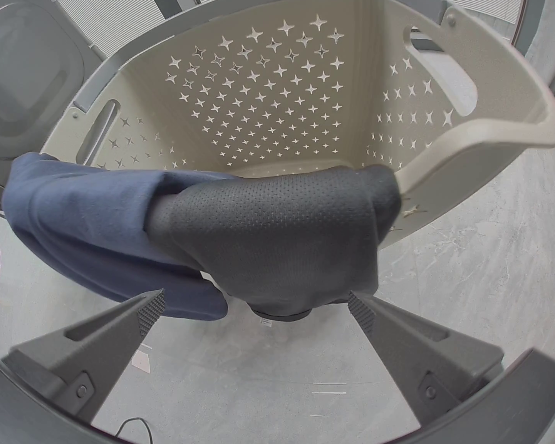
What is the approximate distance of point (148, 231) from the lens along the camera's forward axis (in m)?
0.084

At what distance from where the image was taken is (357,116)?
0.286 m

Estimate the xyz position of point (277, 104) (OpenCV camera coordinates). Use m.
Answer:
(0.004, -0.187, 0.288)

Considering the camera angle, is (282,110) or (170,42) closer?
(170,42)

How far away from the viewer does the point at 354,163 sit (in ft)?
1.307

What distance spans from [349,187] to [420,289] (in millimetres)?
372

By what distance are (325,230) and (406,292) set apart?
35.6 cm

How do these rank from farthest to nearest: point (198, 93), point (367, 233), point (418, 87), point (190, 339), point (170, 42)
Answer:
point (190, 339)
point (198, 93)
point (170, 42)
point (418, 87)
point (367, 233)

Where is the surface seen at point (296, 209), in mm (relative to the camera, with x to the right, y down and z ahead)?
(7, -5, 76)

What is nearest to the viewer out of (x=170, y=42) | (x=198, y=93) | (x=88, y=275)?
(x=88, y=275)

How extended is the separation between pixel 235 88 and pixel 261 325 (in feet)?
1.345

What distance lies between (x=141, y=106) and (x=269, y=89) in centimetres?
19.9

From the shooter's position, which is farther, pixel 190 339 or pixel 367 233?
pixel 190 339

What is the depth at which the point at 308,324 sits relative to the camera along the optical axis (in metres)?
0.346

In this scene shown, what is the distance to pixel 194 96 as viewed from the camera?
0.849ft

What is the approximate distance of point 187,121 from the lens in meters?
0.299

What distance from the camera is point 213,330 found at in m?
0.369

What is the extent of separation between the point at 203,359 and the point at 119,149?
0.409 m

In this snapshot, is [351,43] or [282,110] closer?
[351,43]

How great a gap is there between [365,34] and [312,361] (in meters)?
0.489

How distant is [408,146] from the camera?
0.193 m

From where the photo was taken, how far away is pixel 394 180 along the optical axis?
69 mm

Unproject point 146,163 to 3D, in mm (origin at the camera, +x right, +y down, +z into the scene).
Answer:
(-200, -86, 257)
